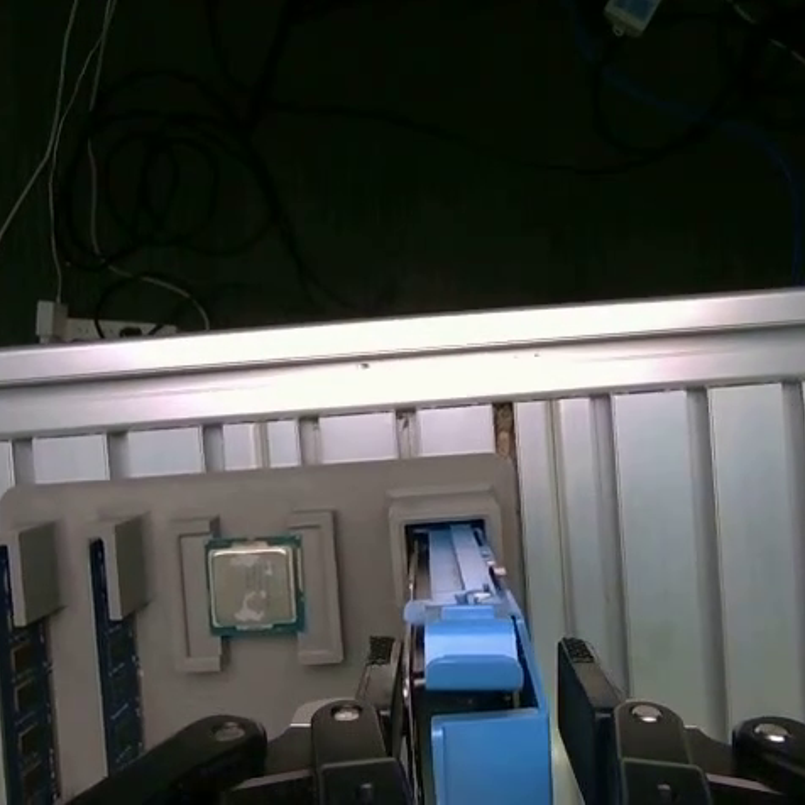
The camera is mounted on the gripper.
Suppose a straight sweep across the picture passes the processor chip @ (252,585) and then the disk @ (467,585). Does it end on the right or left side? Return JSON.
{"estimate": "right"}
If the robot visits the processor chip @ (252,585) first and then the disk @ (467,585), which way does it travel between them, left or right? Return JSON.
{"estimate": "right"}
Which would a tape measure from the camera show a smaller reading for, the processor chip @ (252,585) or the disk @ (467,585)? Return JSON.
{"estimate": "the disk"}
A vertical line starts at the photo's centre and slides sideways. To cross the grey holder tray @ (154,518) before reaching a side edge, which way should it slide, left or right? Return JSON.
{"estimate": "left"}
